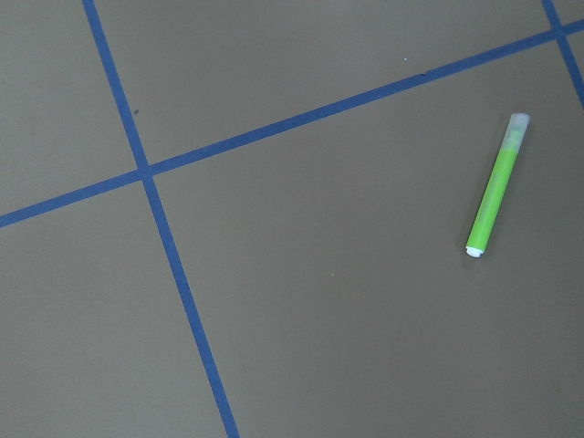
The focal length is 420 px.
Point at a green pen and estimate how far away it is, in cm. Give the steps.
Pixel: (485, 218)
Opposite edges: (472, 255), (521, 113)
Span in pixels = √((521 − 472)² + (255 − 113)²) = 150 px
Real span ≈ 13.5 cm
Depth = focal length × real span / span in pixels = 420 × 13.5 / 150 = 37.8 cm
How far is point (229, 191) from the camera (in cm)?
38.2
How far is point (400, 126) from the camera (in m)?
0.386
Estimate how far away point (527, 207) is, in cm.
38.4
